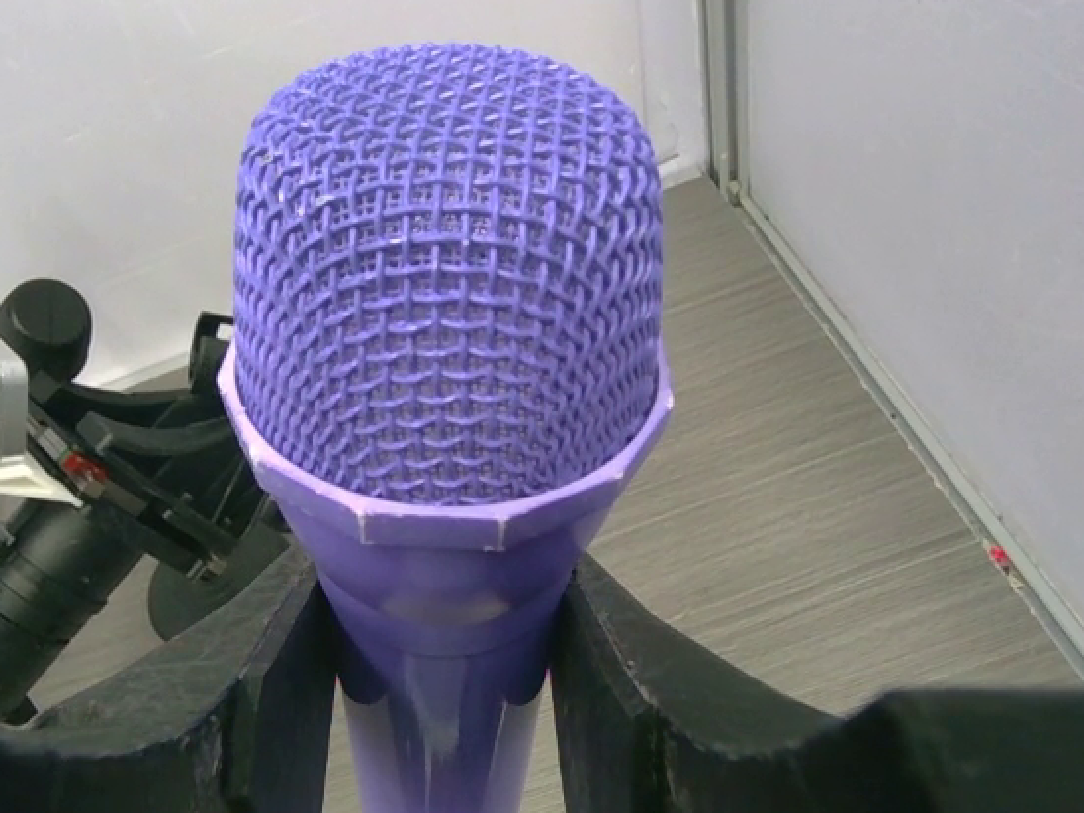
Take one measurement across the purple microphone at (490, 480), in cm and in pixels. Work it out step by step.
True span ≈ 3.7 cm
Endpoints: (272, 493), (631, 473)
Span in the image = √((631 − 272)² + (493 − 473)²) = 360 px
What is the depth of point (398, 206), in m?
0.074
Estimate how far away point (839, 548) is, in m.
0.522
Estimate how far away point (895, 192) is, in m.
0.538
